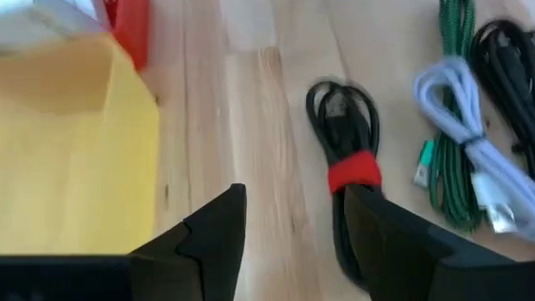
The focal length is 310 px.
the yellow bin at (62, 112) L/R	Left.
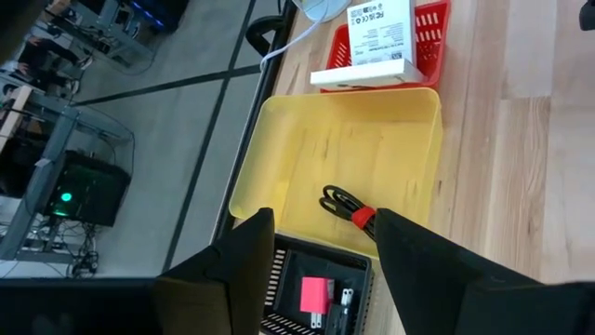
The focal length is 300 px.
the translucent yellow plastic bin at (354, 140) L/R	Right.
